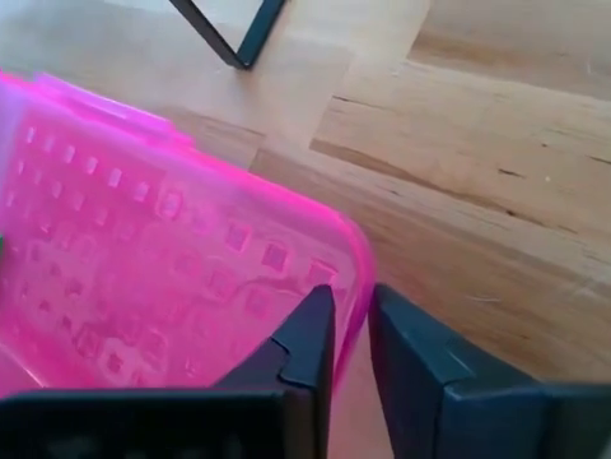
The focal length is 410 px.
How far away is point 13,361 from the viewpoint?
0.192m

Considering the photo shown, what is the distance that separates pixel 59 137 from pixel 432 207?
165 mm

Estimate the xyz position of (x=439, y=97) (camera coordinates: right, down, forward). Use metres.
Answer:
(0.050, -0.049, 0.153)

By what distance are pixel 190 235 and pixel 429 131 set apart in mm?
99

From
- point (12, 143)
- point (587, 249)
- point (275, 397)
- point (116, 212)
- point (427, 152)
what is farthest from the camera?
point (12, 143)

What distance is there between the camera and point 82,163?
183mm

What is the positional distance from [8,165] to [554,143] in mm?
235

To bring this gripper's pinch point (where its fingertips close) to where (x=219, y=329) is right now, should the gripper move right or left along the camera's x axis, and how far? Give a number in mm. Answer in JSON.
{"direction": "left", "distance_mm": 45}

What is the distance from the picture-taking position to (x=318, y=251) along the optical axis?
5.46 inches

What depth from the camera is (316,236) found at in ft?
0.456

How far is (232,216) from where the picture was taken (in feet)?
0.505

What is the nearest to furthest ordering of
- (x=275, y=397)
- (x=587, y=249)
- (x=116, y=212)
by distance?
1. (x=275, y=397)
2. (x=587, y=249)
3. (x=116, y=212)

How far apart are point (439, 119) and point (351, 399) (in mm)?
104

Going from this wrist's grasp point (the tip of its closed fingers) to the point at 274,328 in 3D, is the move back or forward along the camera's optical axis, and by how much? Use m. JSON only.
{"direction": "forward", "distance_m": 0.036}

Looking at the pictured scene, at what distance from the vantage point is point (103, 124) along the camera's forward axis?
0.178 meters

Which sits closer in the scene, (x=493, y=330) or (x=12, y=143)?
(x=493, y=330)

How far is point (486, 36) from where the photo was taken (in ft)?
0.498

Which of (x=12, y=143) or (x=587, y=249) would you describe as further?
(x=12, y=143)

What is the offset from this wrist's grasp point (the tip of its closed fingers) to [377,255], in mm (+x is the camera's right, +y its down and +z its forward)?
(13, -9, 39)

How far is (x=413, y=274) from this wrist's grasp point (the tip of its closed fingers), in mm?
40

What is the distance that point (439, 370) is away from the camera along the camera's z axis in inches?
2.45

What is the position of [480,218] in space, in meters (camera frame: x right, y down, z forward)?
(0.059, -0.004, 0.137)

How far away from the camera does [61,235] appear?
18.8 cm

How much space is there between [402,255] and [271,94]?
3.67 inches

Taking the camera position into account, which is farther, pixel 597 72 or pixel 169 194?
pixel 169 194

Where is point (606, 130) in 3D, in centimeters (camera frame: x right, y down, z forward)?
(9.6, -3.2, 12.9)

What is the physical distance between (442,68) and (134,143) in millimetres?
126
